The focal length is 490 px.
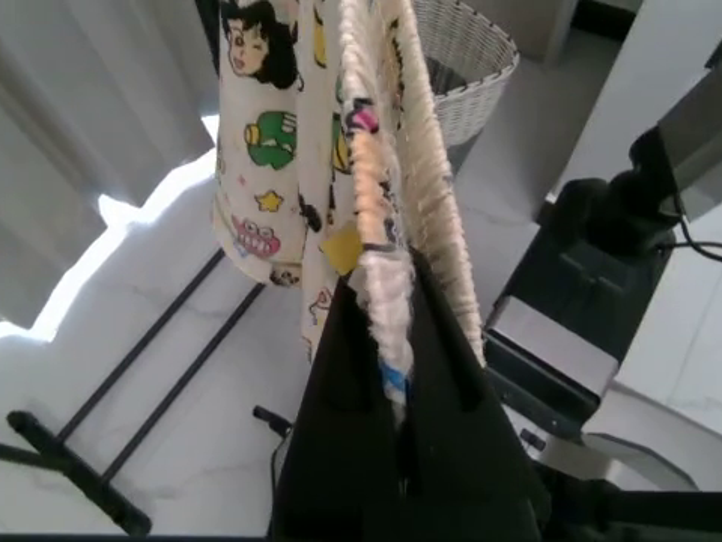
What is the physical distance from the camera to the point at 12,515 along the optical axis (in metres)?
0.93

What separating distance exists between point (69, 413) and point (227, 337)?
373 mm

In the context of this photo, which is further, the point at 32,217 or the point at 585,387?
the point at 32,217

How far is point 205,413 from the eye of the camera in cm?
103.2

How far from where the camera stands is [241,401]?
3.417 feet

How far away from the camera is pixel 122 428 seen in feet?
3.35

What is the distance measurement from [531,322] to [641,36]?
21.45 inches

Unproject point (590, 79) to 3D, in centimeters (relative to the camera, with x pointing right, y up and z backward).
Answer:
(68.4, 57.5, -149.8)

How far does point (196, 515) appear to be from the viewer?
93.1 cm

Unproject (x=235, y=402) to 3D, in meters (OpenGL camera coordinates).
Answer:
(-0.271, -0.283, -1.042)

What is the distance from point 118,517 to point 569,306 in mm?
886

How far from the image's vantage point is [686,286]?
3.694 feet

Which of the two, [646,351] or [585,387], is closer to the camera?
[585,387]

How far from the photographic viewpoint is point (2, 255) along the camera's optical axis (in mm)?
1041

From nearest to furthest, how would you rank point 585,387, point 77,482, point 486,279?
1. point 585,387
2. point 77,482
3. point 486,279

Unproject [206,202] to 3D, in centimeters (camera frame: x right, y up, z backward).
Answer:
(-41.8, 18.5, -130.9)

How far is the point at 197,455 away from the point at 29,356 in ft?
1.58

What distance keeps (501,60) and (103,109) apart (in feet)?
2.79

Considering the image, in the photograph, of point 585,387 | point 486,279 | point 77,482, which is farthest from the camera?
point 486,279

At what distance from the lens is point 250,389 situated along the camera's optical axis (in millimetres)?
1054

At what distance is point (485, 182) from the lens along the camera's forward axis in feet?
4.33

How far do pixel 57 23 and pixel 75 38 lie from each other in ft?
0.14

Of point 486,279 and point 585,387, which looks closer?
point 585,387
